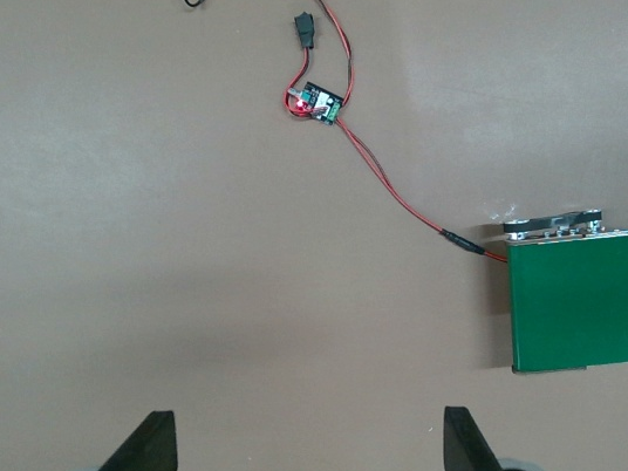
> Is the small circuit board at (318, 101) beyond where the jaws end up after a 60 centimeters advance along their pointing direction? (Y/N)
N
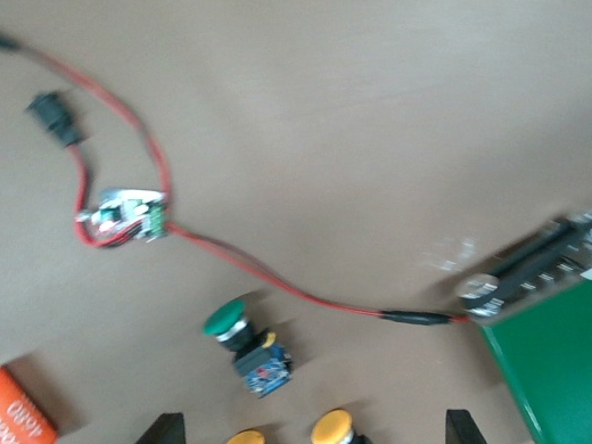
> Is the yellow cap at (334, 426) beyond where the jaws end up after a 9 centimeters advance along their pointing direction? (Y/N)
Y
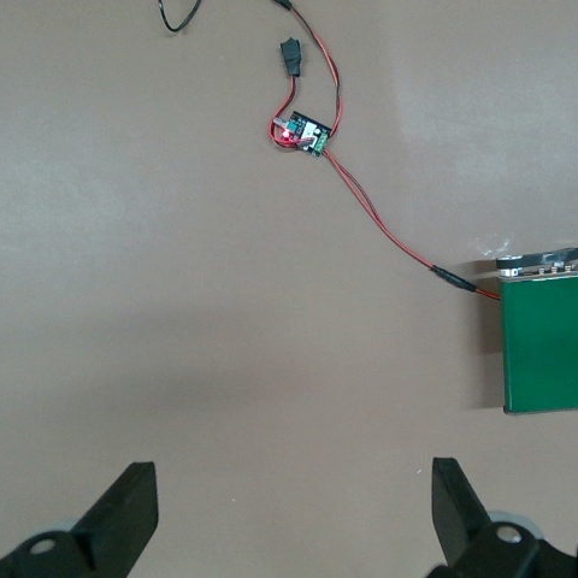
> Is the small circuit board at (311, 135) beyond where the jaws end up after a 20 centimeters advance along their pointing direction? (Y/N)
Y
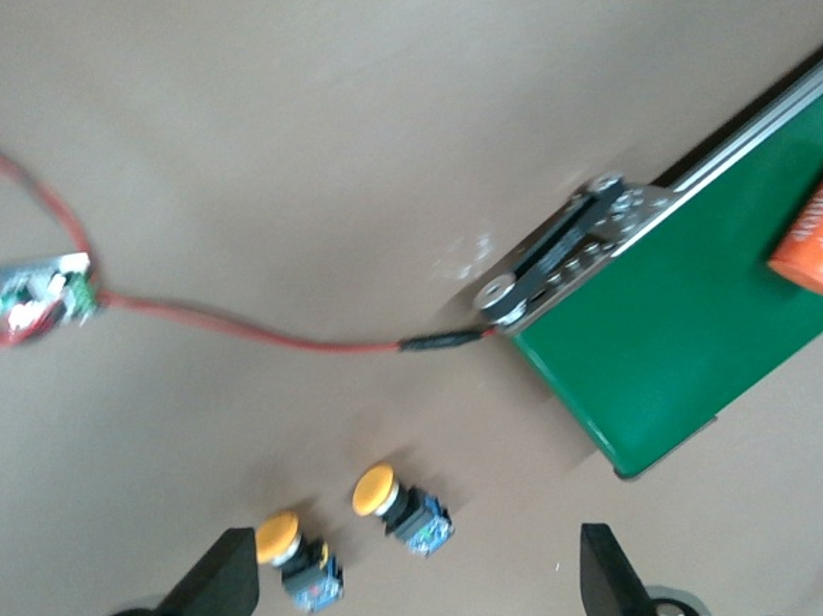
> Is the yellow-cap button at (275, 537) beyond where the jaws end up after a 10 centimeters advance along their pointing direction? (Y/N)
Y
